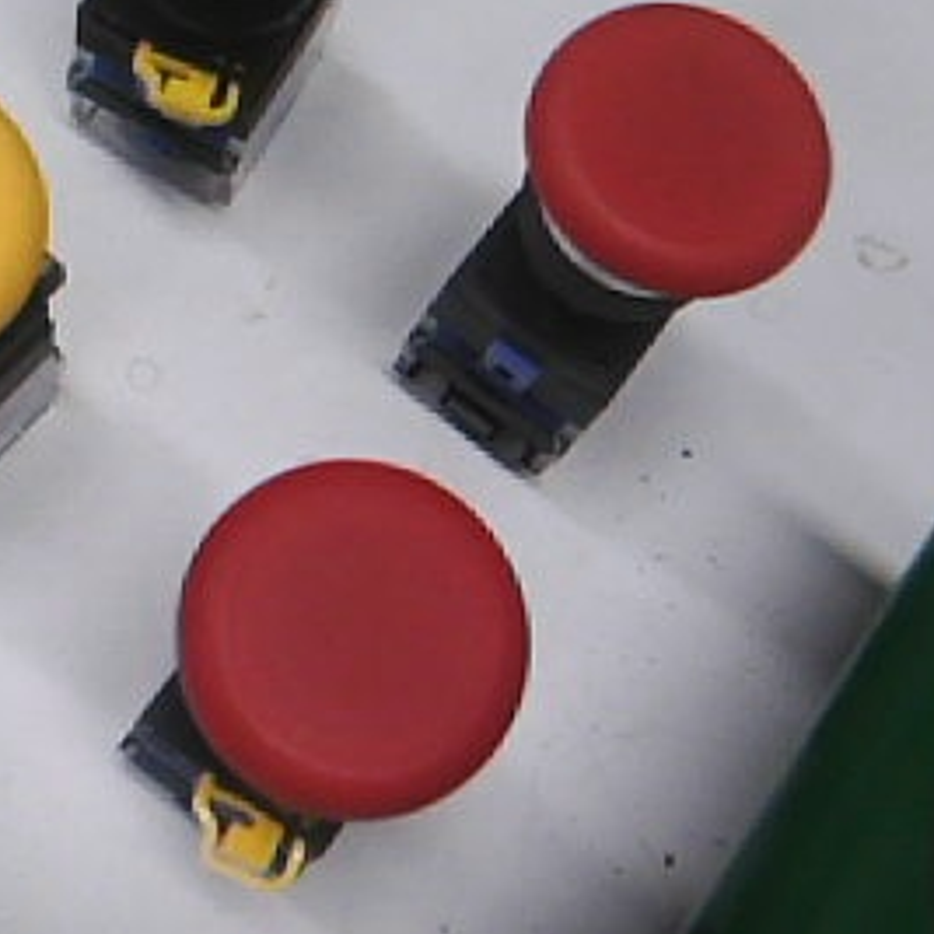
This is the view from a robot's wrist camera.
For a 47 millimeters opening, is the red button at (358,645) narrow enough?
Yep.
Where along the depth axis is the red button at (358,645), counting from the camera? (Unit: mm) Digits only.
180
